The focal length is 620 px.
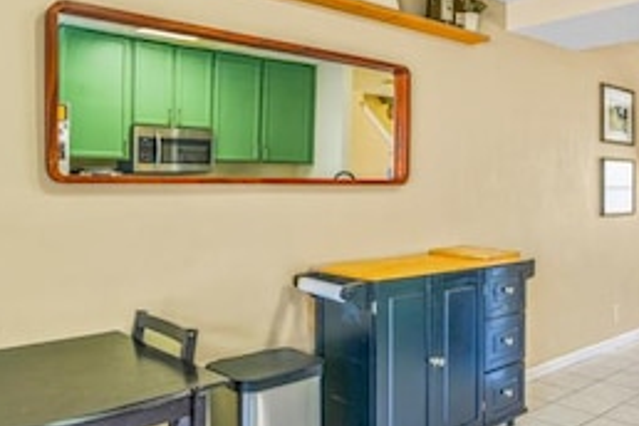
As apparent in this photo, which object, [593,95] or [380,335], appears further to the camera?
[593,95]

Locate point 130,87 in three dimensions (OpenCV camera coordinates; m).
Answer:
(-0.73, -0.50, 2.50)

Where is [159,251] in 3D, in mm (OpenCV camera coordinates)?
(-640, 154, 2601)

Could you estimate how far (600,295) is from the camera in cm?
486

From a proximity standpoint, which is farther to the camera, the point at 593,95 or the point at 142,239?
the point at 593,95

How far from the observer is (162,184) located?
260cm

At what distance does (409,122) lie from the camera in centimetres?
345

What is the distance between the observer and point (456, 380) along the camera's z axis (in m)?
3.10

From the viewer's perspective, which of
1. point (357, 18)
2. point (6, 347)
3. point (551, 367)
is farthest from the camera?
point (551, 367)

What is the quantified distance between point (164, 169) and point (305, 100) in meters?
0.80

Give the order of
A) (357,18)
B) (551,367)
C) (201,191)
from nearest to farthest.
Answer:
(201,191), (357,18), (551,367)

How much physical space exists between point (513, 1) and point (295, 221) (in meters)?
2.24

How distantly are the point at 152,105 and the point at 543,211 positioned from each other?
9.56 feet

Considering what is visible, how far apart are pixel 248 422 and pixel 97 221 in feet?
3.13

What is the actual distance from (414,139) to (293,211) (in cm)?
93

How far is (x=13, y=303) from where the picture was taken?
2273 mm

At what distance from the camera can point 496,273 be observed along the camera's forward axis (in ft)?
10.8

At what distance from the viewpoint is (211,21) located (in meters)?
2.72

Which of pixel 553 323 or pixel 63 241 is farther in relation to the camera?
pixel 553 323

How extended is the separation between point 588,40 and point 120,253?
3.50m

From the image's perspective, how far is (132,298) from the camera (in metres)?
2.53

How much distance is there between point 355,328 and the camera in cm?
281

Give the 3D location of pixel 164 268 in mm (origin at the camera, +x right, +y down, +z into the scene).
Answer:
(-623, 226, 2615)
